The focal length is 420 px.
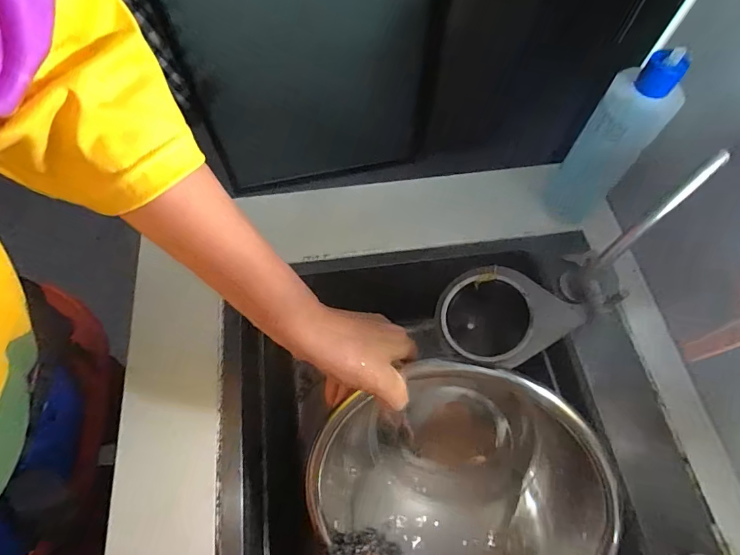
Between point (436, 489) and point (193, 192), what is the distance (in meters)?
0.391

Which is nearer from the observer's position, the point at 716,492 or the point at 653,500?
the point at 716,492

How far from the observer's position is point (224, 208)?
27.2 centimetres

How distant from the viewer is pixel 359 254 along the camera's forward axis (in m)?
0.515

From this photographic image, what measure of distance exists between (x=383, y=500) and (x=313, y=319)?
0.874ft

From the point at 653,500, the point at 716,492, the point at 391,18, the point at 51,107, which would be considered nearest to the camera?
the point at 51,107

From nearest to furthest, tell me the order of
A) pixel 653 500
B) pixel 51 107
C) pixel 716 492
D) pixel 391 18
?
pixel 51 107
pixel 716 492
pixel 653 500
pixel 391 18

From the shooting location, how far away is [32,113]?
0.221 metres

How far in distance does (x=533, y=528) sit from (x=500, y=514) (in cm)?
3.3

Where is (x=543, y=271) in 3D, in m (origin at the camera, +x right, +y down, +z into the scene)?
(0.214, -0.007, 0.514)

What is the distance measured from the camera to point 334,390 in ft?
1.244

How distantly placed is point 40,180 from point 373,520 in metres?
0.414

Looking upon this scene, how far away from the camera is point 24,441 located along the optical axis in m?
0.342

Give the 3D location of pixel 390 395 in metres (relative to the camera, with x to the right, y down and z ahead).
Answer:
(0.015, 0.089, 0.313)

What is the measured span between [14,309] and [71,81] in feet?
0.496

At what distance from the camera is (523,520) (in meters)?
0.418

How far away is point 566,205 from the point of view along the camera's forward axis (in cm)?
54.4

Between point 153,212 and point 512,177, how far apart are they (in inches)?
17.97

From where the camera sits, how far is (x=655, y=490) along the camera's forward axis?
0.615 meters

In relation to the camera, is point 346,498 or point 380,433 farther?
point 380,433

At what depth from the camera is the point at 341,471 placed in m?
0.447

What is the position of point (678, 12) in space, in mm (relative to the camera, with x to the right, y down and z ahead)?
(293, -252, 396)

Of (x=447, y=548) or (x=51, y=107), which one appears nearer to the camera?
(x=51, y=107)
